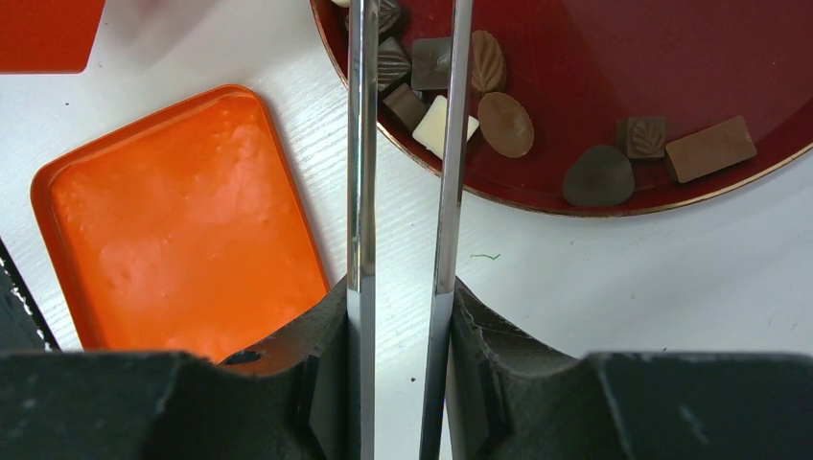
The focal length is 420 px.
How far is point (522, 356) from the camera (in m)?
0.07
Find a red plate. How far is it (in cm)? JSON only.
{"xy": [695, 61], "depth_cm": 21.3}
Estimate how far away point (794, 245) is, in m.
0.21
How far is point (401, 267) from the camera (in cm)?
25.3
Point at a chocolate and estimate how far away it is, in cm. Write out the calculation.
Pixel: (715, 148)
Opposite edges: (701, 131), (716, 171)
Span in pixels = √((716 − 701)² + (171 − 131)²) = 43 px
True span ≈ 2.1 cm
Distance = focal length × true span ÷ span in pixels = 420 × 2.1 ÷ 43 = 20.5 cm
